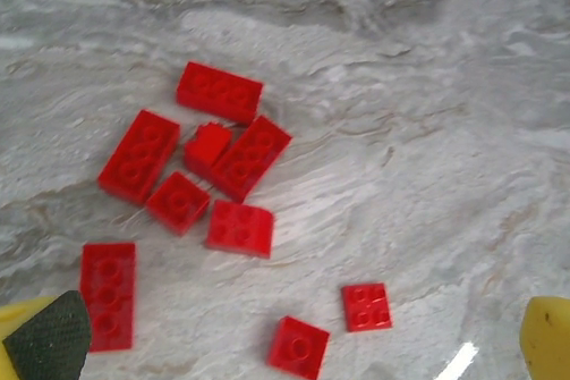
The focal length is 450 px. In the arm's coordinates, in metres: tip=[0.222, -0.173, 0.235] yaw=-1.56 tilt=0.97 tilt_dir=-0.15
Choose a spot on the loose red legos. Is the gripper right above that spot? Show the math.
Loose red legos: pixel (251, 154)
Going straight down, the gripper lands at: (223, 374)
Offset right in the picture ≈ 0.008 m
Offset up in the picture ≈ 0.148 m
Picture right, in the arm's axes = (cos(yaw), sin(yaw)) = (cos(-1.56), sin(-1.56)) = (0.011, -1.000)
Picture up, in the arm's axes = (-sin(yaw), cos(yaw)) = (1.000, 0.011)
Move = offset right × picture right + offset up × picture up = 0.008 × (0.011, -1.000) + 0.148 × (1.000, 0.011) = (0.148, -0.006) m
New position = tip + move = (0.222, -0.173) + (0.148, -0.006) = (0.370, -0.179) m
Length of the move = √(0.148² + (-0.006)²) = 0.148 m
Lined up (within 0.02 m)? 0.148 ≥ 0.02, so no
